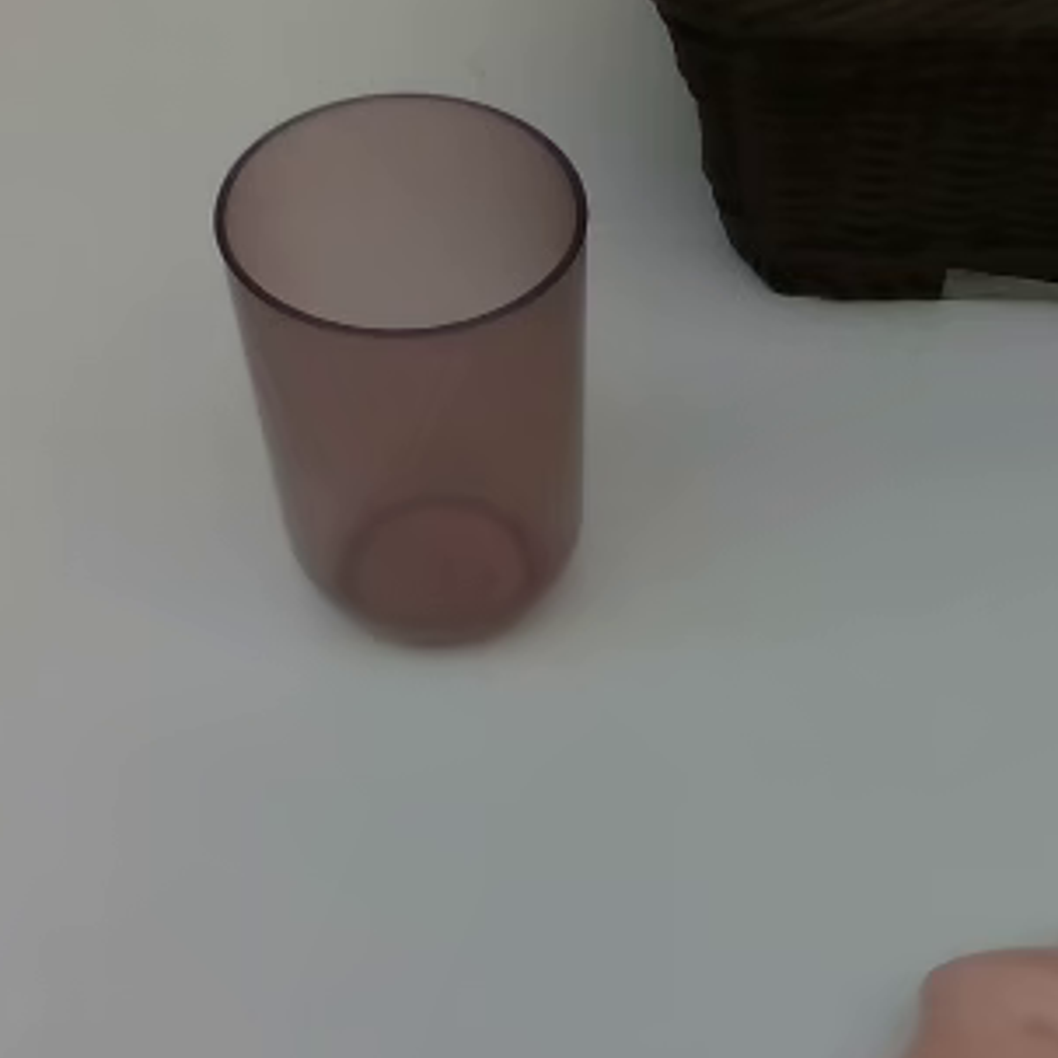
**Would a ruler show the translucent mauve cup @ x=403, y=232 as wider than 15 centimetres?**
No

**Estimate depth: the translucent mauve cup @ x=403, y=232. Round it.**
The camera is 44 centimetres from the translucent mauve cup @ x=403, y=232.

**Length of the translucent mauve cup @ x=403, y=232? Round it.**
It measures roughly 11 centimetres.

